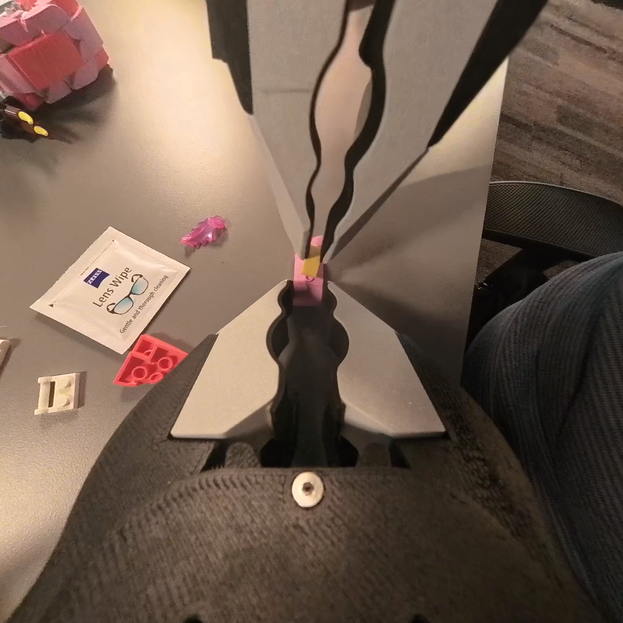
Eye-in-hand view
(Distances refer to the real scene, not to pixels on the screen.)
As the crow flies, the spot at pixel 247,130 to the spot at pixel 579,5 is 320.4 cm.
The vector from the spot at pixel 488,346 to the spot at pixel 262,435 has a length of 23.0 cm.
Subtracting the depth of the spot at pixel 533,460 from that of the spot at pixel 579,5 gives 164.9 cm.
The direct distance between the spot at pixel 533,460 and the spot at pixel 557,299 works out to 12.2 cm.
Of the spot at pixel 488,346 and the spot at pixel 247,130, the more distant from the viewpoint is the spot at pixel 488,346.
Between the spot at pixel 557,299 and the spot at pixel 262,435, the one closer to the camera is the spot at pixel 262,435.
